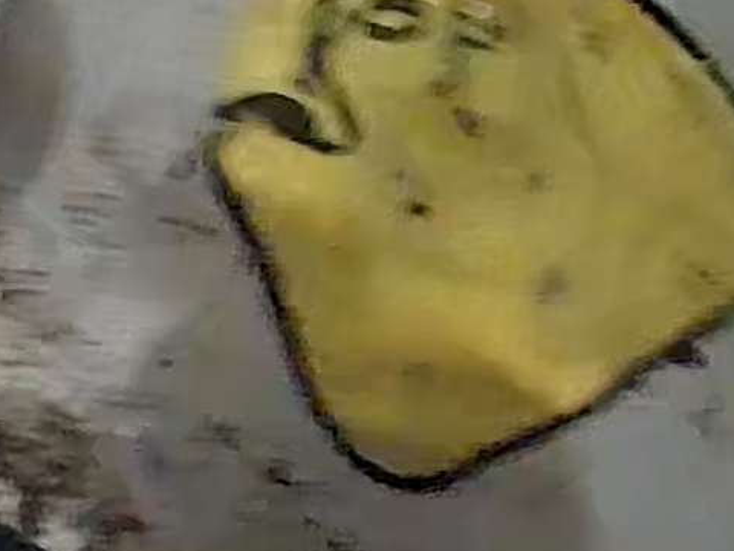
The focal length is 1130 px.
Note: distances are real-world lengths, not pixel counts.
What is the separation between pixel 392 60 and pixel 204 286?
0.488 ft

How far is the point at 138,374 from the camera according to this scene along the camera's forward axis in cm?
53.4

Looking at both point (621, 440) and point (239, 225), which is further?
point (621, 440)

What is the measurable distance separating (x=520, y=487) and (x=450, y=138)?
177 mm

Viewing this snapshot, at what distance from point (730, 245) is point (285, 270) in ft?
0.781

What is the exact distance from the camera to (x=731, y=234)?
628 mm

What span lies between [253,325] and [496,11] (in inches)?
7.86

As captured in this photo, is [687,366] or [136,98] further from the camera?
[687,366]

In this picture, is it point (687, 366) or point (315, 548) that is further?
point (687, 366)

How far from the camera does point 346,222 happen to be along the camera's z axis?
549 mm

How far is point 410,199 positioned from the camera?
557mm

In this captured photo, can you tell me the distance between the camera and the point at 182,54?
21.56 inches

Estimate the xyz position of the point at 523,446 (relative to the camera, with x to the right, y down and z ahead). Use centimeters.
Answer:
(7.5, 8.4, 57.1)

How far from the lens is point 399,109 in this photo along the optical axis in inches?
22.64

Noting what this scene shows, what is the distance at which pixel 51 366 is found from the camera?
0.520 meters

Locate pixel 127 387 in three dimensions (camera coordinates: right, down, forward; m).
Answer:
(-0.114, 0.054, 0.530)

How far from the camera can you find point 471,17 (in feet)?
1.914

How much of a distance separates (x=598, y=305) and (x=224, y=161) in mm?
193

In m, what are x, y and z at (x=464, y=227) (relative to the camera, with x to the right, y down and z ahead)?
(0.046, -0.023, 0.570)

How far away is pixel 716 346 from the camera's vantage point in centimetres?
63.0

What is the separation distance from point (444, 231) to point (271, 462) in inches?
5.54
